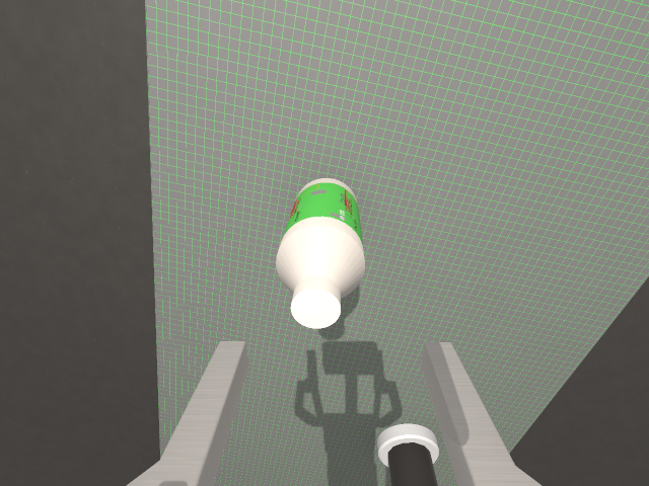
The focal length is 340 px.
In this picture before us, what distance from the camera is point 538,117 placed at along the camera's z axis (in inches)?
11.72

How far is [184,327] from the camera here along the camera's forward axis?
1.407ft

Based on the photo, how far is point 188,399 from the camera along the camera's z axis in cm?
49.3

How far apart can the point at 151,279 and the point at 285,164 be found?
1.23 m

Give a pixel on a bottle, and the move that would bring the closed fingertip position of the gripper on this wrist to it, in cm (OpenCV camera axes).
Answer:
(321,251), offset (-0.5, -3.6, 9.4)

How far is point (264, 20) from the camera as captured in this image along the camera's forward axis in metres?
0.27

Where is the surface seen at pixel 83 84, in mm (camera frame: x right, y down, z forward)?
(-733, -483, 1022)

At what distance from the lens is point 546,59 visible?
27.7cm

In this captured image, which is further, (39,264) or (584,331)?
(39,264)

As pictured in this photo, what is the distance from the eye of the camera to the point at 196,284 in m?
0.40

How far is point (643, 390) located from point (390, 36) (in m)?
2.02

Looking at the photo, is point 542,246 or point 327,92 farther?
point 542,246

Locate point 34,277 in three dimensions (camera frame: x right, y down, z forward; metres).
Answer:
(-1.178, 0.142, 1.367)

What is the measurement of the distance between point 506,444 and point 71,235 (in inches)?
58.42

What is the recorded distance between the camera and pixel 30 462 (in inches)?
78.46

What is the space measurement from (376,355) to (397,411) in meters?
0.11

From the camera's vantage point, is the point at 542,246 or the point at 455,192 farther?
the point at 542,246

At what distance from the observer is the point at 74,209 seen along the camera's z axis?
121.6 centimetres
